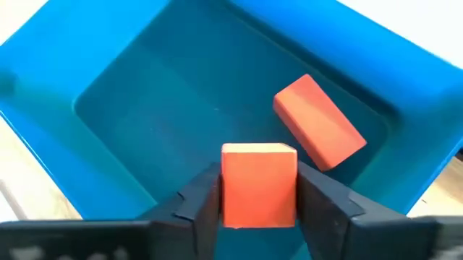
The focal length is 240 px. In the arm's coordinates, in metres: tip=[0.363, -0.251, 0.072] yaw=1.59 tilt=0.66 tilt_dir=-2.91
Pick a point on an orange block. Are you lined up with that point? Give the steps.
Orange block: pixel (258, 183)
Going straight down, the gripper lands at: (257, 170)
Gap right in the image ≈ 0.002 m
Gap up in the image ≈ -0.007 m
Image right, in the arm's axes = (cos(yaw), sin(yaw)) = (cos(1.59), sin(1.59)) = (-0.019, 1.000)
Image up, in the arm's axes = (-sin(yaw), cos(yaw)) = (-1.000, -0.019)
Move = gap right × image right + gap up × image up = 0.002 × (-0.019, 1.000) + (-0.007) × (-1.000, -0.019) = (0.007, 0.002) m
Target = tip + move = (0.363, -0.251) + (0.007, 0.002) = (0.370, -0.249) m
Length of the move = √(0.007² + 0.002²) = 0.007 m
Lined up (within 0.02 m)? 0.007 < 0.02, so yes
